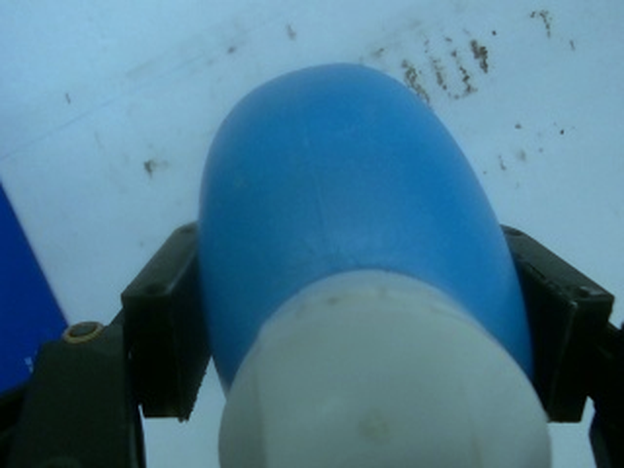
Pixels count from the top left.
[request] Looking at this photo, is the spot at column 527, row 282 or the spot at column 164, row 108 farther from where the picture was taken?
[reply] spot at column 164, row 108
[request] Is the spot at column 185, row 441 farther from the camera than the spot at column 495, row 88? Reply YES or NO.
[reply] YES.
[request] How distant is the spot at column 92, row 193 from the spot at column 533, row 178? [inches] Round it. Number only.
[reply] 9
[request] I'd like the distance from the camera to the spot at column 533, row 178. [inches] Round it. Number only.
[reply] 9
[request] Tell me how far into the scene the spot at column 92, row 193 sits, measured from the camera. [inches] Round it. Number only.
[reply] 9
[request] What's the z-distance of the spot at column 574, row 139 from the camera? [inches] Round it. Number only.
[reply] 8
